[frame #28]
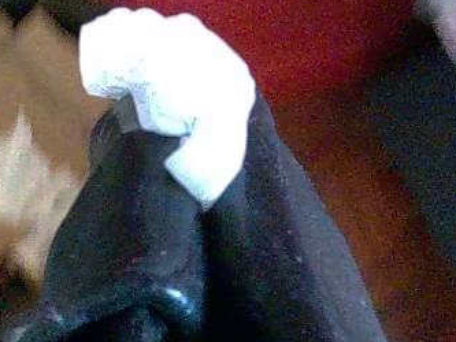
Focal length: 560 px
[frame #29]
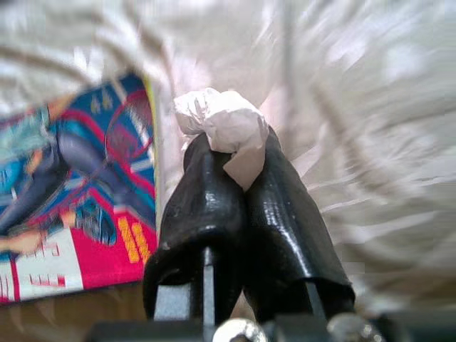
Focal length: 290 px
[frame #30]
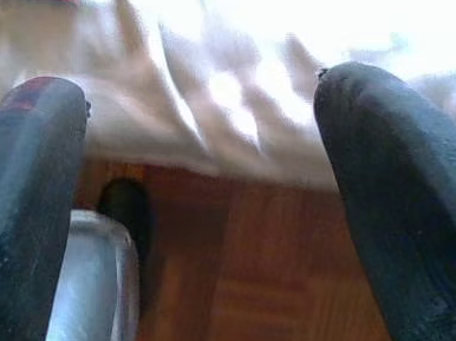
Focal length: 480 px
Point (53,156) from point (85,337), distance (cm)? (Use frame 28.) About 43.1cm.
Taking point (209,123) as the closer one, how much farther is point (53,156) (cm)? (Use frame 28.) About 40.1cm.
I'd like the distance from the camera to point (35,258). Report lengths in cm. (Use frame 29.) About 18.1cm.
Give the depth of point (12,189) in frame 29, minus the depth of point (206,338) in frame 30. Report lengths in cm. -60.8cm.
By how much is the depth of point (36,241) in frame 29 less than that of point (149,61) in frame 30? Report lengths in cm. 3.8cm.
